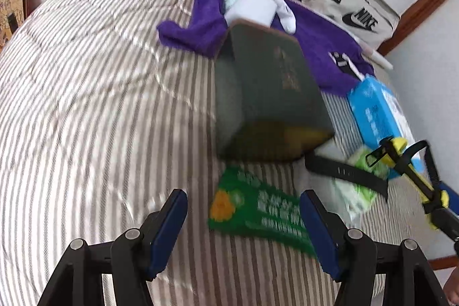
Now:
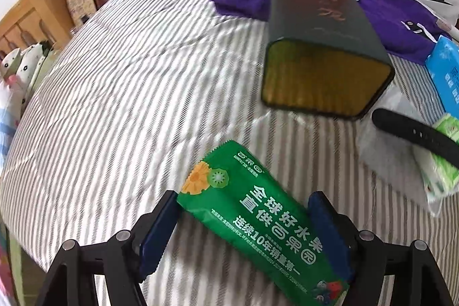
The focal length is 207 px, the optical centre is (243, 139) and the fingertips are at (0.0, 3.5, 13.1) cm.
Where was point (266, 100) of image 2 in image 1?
[221, 154]
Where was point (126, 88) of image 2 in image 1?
[72, 138]
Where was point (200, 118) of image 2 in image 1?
[164, 175]
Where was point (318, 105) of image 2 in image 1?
[264, 154]
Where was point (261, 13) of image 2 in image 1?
[209, 51]
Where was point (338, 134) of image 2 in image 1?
[280, 178]
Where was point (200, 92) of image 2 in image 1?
[157, 145]
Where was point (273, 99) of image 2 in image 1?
[228, 152]
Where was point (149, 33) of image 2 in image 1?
[90, 61]
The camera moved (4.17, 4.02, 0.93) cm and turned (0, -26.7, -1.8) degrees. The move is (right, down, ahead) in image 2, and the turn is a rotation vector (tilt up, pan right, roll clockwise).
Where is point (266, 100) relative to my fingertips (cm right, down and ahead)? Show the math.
Match in image 1: (221, 154)
Lens distortion: small
With the camera's turn undone = (221, 154) rotated by (0, 26.7, 1.8) degrees = (320, 156)
Shift in y = 156 − 100 = 56 px
Pixels from centre = 156 − 139 = 17 px
Depth = (focal length × move down − pixels from centre × move ahead) / shift = (207 × 4.02 − 17 × 0.93) / 56 = (832.14 − 15.81) / 56 = 816.33 / 56 = 14.6 cm
Right of the camera = (x − centre x) × depth / focal length = (266 − 243) × 14.6 / 207 = 1.6 cm
Down from the camera = (y − centre y) × depth / focal length = (100 − 139) × 14.6 / 207 = -2.8 cm
Offset = (right, down, depth) − fingertips = (1.6, -2.8, 14.6) − (0.0, 3.5, 13.1) = (1.6, -6.3, 1.5) cm
Between the fingers? no
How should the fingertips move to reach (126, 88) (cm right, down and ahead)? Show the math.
Match in image 1: (72, 138)
Lens distortion: too large to triangulate
Depth by eye ≈ 15.9 cm
Right of the camera ≈ -10.5 cm
Down from the camera ≈ -4.5 cm
Offset = (right, down, depth) − fingertips = (-10.5, -4.5, 15.9) − (0.0, 3.5, 13.1) = (-10.5, -8.0, 2.8) cm
Between the fingers? no
